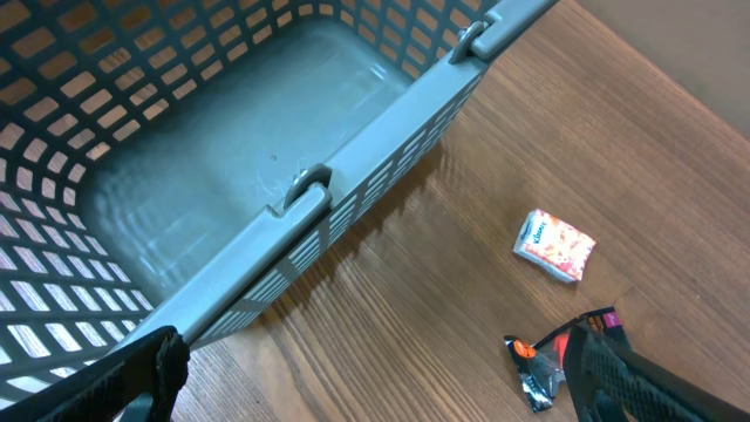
[request] How far does the blue-grey plastic basket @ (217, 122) sit to either side of the jaws?
A) 17.5 centimeters to the left
B) 17.5 centimeters to the right
[reply] A) 17.5 centimeters to the left
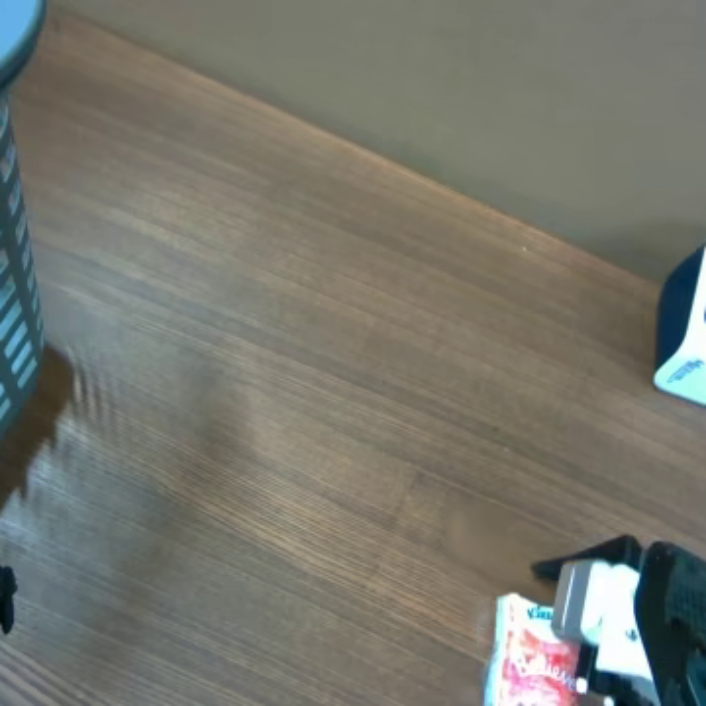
[request] How far does the small red packet sit to either side of the jaws?
A) 12.8 centimeters to the left
B) 12.8 centimeters to the right
[reply] B) 12.8 centimeters to the right
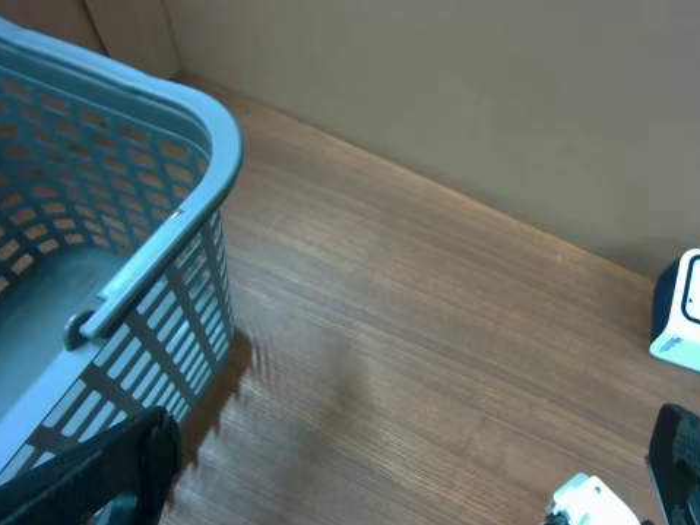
[request] How far does the basket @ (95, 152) sit to either side of the jaws?
A) 26.4 centimeters to the left
B) 26.4 centimeters to the right
[reply] A) 26.4 centimeters to the left
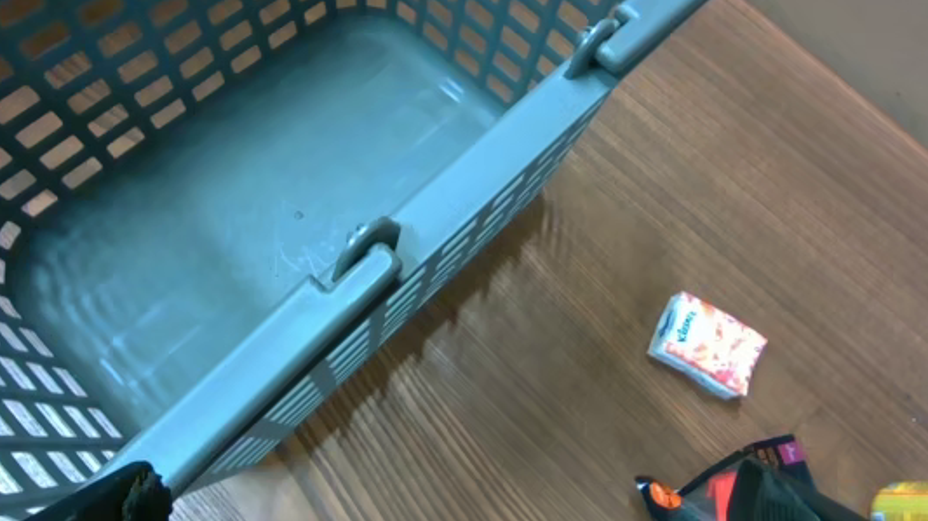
[request] How far does the blue-grey plastic basket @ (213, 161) sit to either side of the jaws?
A) 17.7 centimeters to the right
B) 17.7 centimeters to the left
[reply] B) 17.7 centimeters to the left
